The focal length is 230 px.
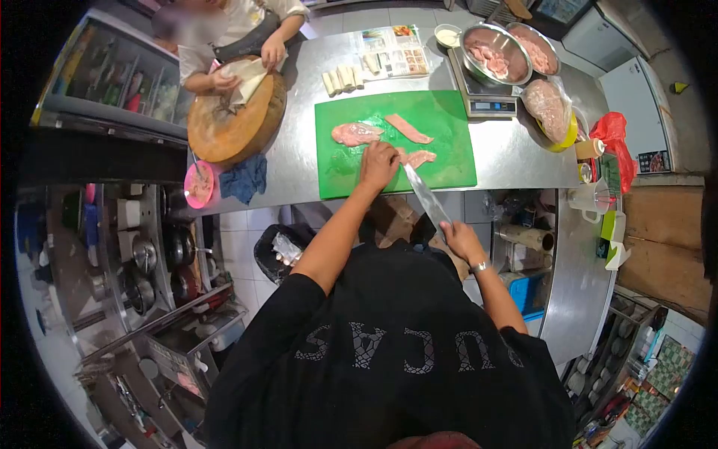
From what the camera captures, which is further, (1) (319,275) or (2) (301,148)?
(2) (301,148)

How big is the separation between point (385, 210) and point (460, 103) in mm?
932

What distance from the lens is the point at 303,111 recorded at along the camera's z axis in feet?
2.032

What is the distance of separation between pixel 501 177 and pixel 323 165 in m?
0.504

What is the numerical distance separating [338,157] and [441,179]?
0.285m

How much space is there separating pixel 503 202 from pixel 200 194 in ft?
4.902

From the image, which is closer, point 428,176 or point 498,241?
point 428,176

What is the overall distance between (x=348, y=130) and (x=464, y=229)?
39.7 cm

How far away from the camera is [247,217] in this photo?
1.521 metres

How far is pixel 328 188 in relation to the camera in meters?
0.618

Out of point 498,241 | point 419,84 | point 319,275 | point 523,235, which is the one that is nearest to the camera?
point 319,275

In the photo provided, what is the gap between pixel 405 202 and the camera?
1410 mm

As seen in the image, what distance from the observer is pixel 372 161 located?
529mm

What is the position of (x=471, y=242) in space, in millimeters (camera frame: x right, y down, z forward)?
(243, 39, 496)

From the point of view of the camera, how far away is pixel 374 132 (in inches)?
23.35

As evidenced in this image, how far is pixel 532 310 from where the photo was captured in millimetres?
1015

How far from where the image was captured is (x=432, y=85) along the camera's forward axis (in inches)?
22.51

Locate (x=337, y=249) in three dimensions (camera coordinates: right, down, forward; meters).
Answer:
(-0.055, 0.045, 0.434)

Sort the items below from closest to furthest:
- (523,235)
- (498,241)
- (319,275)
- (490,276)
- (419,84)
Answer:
1. (319,275)
2. (490,276)
3. (419,84)
4. (523,235)
5. (498,241)

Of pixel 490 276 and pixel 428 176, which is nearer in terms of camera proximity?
pixel 490 276

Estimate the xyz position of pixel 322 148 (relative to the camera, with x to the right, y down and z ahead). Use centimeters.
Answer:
(-12.5, -21.6, 61.3)

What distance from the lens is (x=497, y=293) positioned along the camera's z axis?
42.8 centimetres

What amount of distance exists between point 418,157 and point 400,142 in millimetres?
63
